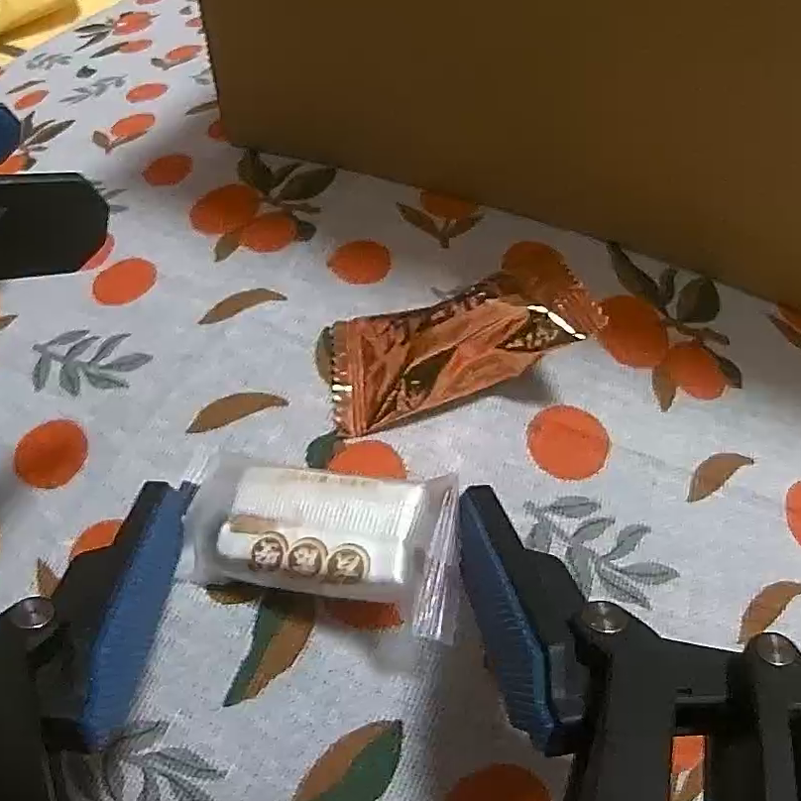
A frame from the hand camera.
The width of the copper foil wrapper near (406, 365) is 0.9 inches.
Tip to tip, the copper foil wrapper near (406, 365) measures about 2.6 inches.
